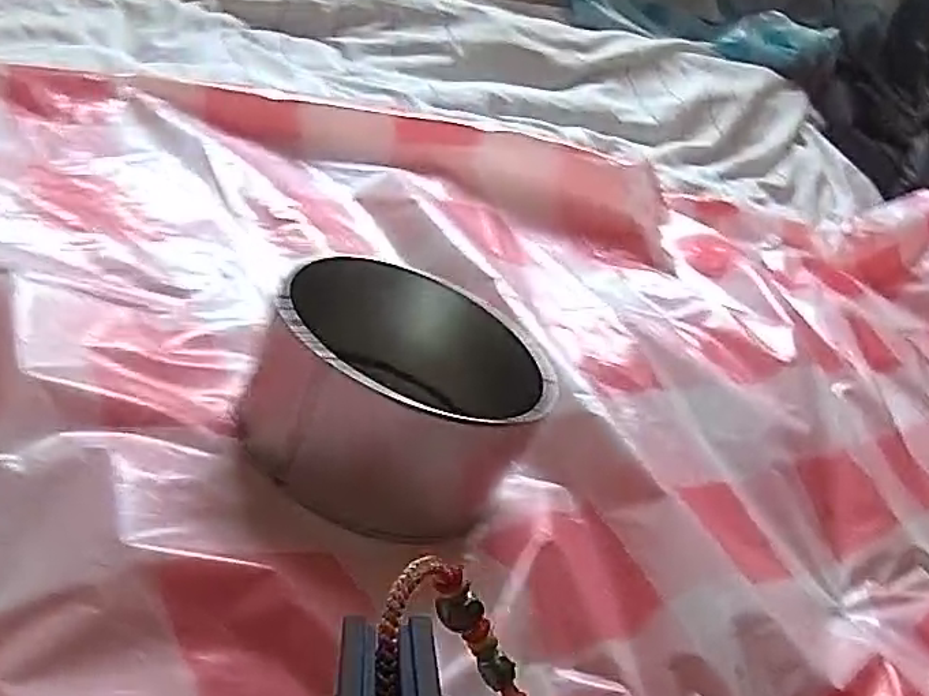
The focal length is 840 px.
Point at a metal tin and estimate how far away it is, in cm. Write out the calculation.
Location: (388, 401)
Endpoints: (267, 332), (506, 468)
Size in pixels = √((506 - 267)² + (468 - 332)²) = 275 px
Real size ≈ 8.5 cm
Depth = focal length · real size / size in pixels = 840 · 8.5 / 275 = 26.0 cm
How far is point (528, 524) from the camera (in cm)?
29.2
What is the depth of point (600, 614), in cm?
27.1
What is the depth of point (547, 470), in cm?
31.7
